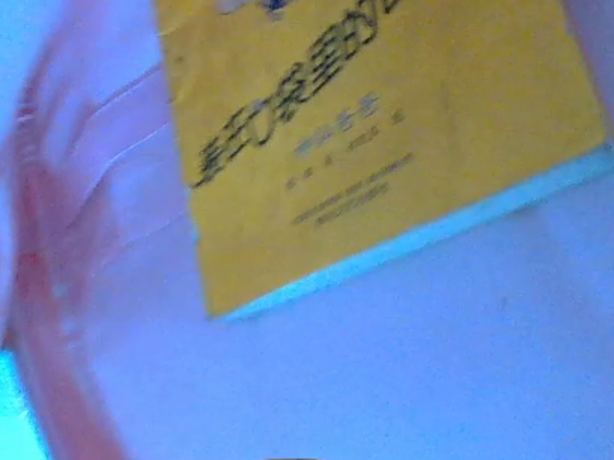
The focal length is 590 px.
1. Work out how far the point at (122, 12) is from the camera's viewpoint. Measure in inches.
Close to 11.0 inches.
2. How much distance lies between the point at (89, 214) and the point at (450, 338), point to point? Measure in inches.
My estimate is 7.4 inches.
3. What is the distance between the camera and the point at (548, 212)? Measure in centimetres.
Maybe 15.7 centimetres.
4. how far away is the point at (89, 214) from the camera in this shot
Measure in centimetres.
Its depth is about 28.3 centimetres.
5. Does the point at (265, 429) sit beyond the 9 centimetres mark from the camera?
yes
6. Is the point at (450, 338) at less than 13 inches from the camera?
yes
